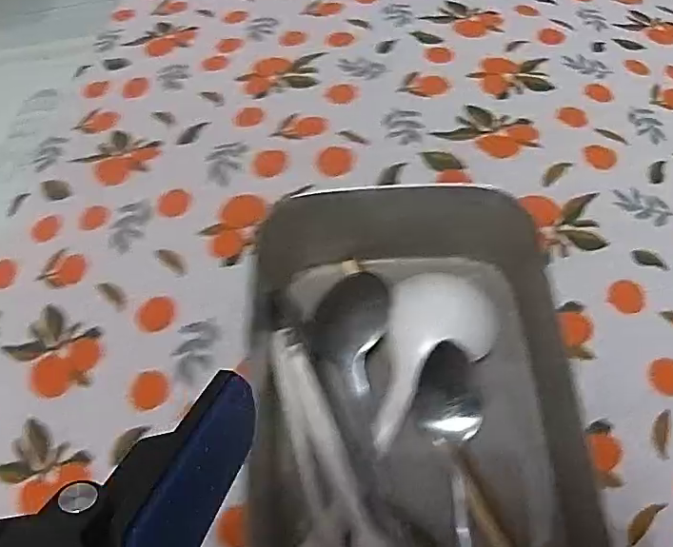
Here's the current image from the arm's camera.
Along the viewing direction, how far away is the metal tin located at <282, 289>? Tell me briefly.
About 28.6 cm.

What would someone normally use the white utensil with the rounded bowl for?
Scooping or serving food

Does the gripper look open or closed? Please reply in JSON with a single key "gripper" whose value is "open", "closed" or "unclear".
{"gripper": "unclear"}

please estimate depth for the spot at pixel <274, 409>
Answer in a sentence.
It's about 25.6 cm away.

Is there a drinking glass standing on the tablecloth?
No, there isn't one.

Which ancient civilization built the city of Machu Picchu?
Machu Picchu was built by the Inca civilization in the 15th century.

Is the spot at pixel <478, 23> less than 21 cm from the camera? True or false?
false

